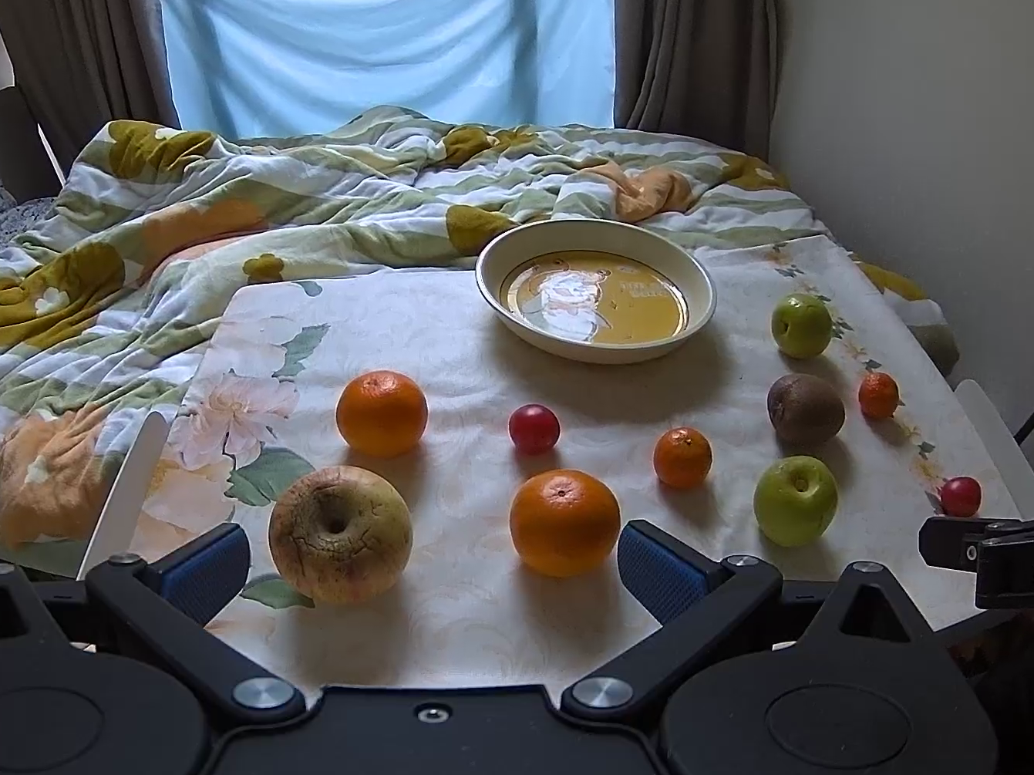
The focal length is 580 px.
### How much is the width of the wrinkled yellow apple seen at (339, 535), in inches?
That'd be about 2.8 inches.

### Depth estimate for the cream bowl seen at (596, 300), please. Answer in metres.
That's 0.469 metres.

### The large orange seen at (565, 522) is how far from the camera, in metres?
Estimated at 0.272 metres.

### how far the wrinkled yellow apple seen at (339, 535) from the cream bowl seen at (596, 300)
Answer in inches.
Best guess: 12.2 inches.

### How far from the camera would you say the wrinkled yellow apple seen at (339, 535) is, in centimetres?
It's roughly 26.6 centimetres from the lens.

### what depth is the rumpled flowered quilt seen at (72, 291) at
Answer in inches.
That's 35.2 inches.

